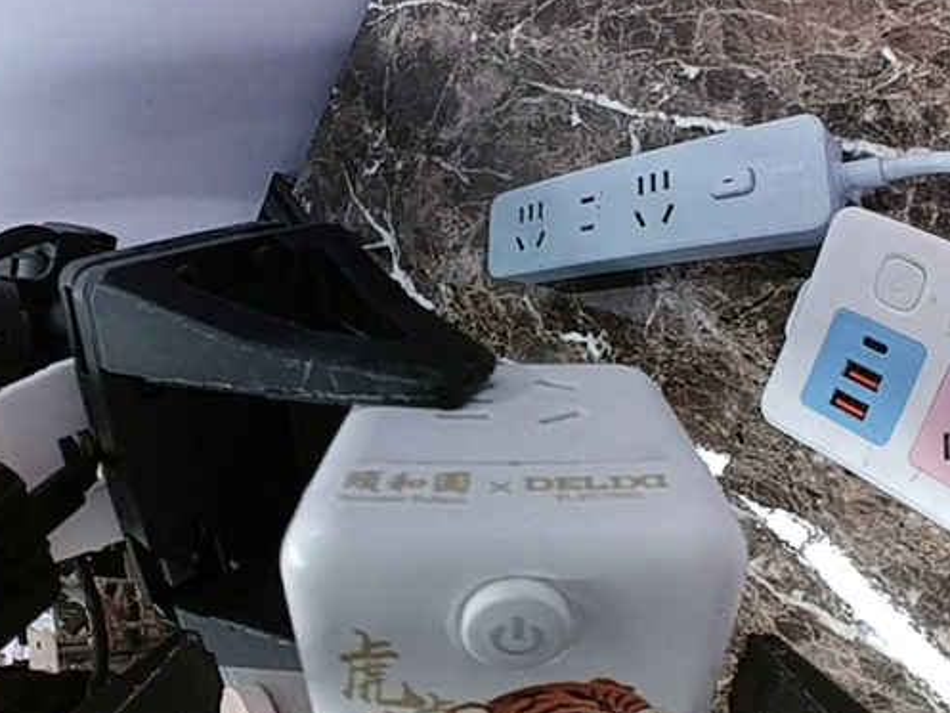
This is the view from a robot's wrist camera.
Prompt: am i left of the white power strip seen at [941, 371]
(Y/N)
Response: Y.

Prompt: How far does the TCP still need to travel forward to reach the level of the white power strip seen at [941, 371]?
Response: 0.079 meters forward.

